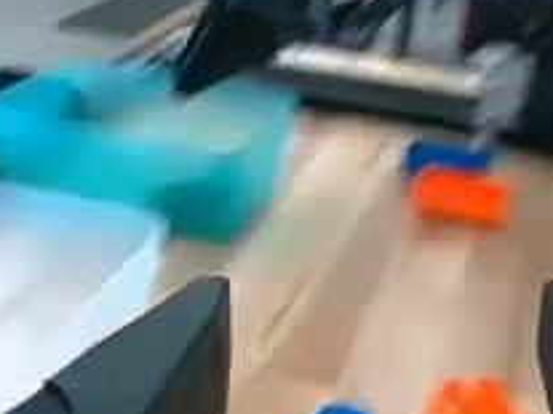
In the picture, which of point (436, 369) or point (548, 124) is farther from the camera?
point (548, 124)

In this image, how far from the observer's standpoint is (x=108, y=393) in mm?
74

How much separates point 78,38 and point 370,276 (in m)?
3.320

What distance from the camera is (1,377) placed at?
1.138 feet

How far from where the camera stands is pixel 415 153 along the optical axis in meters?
0.668

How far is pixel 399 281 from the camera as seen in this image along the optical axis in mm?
529

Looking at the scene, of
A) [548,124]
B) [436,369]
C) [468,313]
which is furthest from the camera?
[548,124]

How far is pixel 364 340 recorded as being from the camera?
0.474 m

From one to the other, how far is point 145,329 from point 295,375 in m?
0.362

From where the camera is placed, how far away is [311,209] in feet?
2.001

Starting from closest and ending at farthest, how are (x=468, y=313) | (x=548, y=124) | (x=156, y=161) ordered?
(x=468, y=313)
(x=156, y=161)
(x=548, y=124)

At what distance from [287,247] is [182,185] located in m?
0.078

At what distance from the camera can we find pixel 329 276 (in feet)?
1.736

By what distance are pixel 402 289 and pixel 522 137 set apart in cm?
27.0

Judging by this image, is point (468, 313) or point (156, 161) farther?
point (156, 161)

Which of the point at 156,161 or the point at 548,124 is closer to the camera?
the point at 156,161

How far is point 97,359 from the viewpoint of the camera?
82 millimetres

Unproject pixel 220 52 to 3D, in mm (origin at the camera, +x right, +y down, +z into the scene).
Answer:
(-37, -105, 586)

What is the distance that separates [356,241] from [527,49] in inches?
10.75

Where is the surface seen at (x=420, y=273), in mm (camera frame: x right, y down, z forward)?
(90, 41, 537)

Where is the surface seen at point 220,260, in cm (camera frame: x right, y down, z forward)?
(-3.4, 3.3, 54.0)

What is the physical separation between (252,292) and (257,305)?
1.3 cm

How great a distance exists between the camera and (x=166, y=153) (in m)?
0.539
